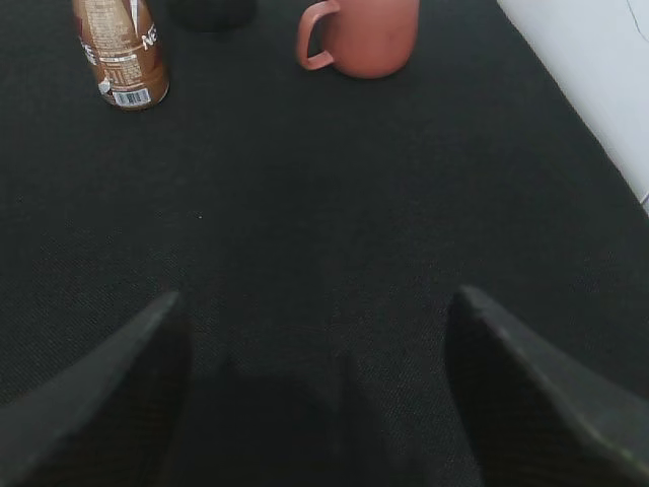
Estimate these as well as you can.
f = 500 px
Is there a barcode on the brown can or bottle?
Yes, near its bottom.

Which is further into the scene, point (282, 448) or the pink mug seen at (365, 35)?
The pink mug seen at (365, 35)

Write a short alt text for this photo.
A gripper's view of a dark surface with a few drink containers along the far side.

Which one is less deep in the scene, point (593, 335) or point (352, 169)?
Point (593, 335)

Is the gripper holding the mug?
No, the mug is standing away from the gripper on the dark surface.

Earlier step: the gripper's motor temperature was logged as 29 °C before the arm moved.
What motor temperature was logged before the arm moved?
The logged motor temperature was 29 °C.

